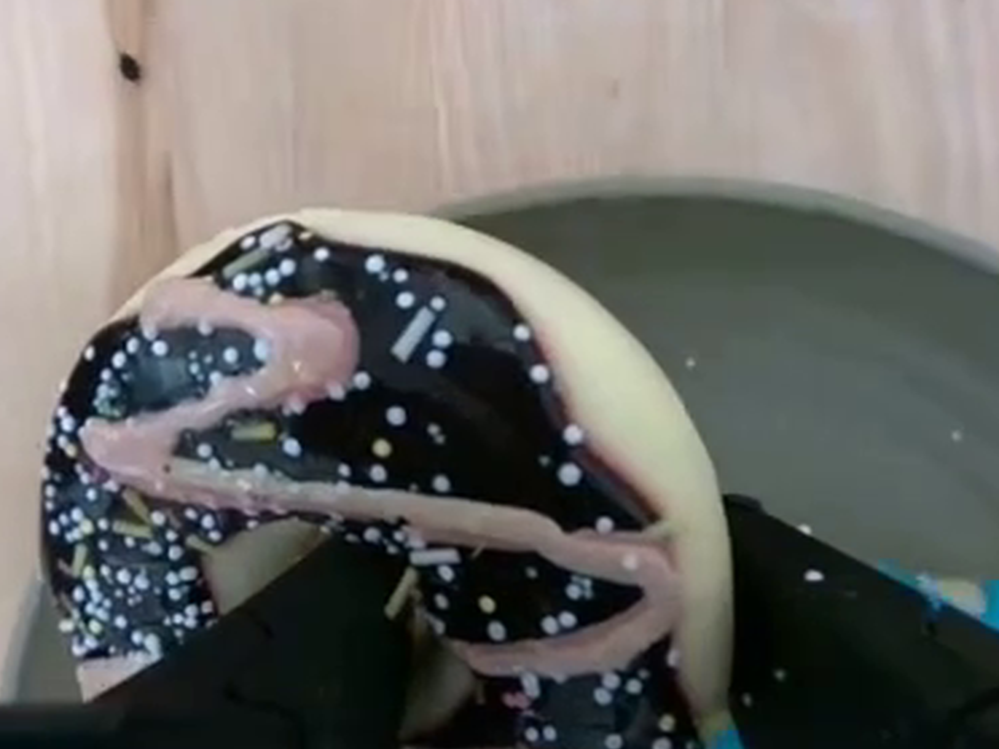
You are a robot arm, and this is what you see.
**Question:** the fingertips are the origin. camera axes are x right, y down, z forward. where is the large brown sprinkled donut, in inches?
**Answer:** (-0.8, -0.7, -1.1)

